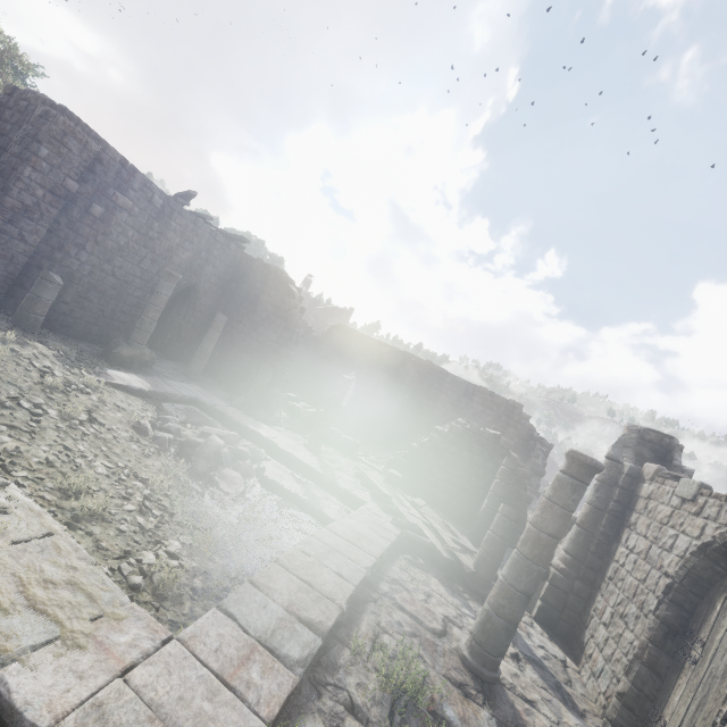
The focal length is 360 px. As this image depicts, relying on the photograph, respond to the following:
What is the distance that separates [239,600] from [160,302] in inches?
477

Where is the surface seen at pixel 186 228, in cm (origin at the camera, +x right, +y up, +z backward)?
(-815, 621, -1677)

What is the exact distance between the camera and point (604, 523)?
920 cm

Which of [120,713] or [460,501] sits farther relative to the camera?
[460,501]

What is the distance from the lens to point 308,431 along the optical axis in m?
17.0

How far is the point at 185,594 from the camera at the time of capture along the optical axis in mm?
4699

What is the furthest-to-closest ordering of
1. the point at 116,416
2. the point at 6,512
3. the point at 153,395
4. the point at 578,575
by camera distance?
the point at 153,395 → the point at 578,575 → the point at 116,416 → the point at 6,512

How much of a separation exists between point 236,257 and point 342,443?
1181 cm

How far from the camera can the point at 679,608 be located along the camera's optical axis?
6.26m

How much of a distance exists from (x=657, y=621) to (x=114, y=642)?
8283mm

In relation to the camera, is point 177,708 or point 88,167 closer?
point 177,708

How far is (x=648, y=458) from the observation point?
9977 mm

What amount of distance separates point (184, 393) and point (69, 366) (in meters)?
3.70

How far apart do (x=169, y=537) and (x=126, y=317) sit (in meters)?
13.6

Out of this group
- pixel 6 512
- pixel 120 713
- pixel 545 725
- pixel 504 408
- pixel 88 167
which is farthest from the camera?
pixel 504 408

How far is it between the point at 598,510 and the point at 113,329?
18.8 m

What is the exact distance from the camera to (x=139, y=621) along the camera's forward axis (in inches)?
143

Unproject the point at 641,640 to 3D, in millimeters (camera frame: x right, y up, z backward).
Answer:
(4925, -4904, -6445)

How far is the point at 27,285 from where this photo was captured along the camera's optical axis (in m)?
12.4

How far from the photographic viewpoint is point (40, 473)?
512 cm

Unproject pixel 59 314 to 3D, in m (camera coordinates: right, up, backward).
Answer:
(-11.36, 1.85, -13.59)

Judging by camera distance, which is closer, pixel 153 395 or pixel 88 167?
pixel 153 395

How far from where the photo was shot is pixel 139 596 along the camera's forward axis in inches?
169
